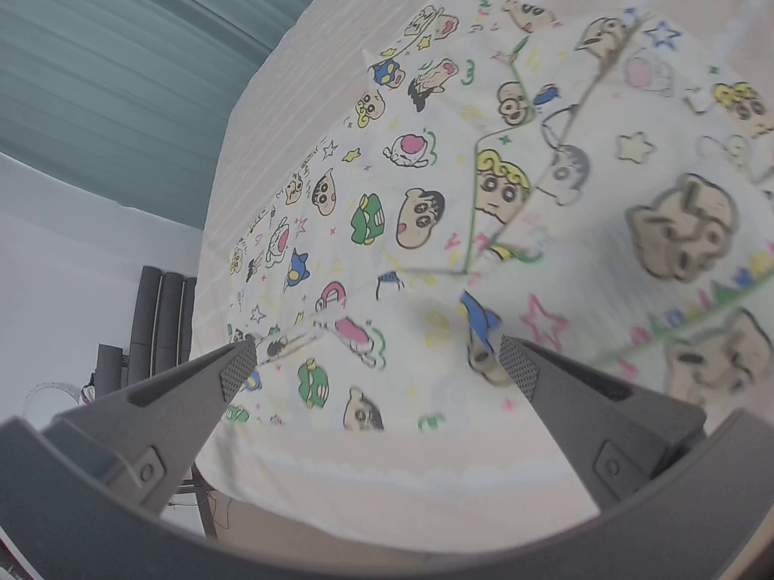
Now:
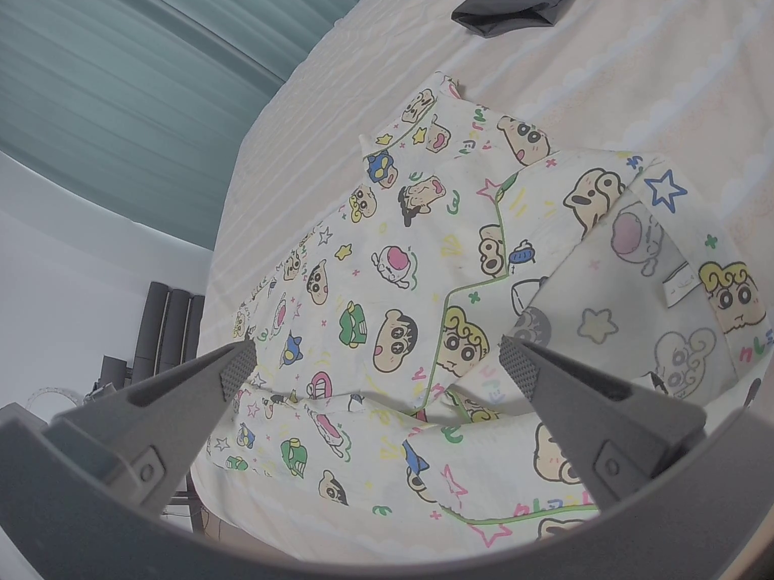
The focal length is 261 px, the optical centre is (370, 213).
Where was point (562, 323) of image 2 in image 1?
[599, 153]
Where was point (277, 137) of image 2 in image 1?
[270, 93]
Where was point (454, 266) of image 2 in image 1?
[477, 124]
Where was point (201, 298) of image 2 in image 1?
[194, 278]
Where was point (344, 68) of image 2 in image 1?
[339, 17]
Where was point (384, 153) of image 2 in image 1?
[389, 62]
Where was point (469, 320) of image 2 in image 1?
[504, 160]
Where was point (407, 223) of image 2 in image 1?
[420, 108]
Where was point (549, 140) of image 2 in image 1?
[551, 12]
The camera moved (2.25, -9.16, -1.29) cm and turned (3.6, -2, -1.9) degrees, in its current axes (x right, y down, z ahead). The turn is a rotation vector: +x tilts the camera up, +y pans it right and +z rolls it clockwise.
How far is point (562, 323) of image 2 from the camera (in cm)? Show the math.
Match in image 1: (599, 153)
Lens distortion: too large to triangulate
Depth by eye ≈ 13.1 cm
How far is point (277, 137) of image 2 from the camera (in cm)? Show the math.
Match in image 1: (270, 93)
Lens distortion: too large to triangulate
Depth by eye ≈ 75.8 cm
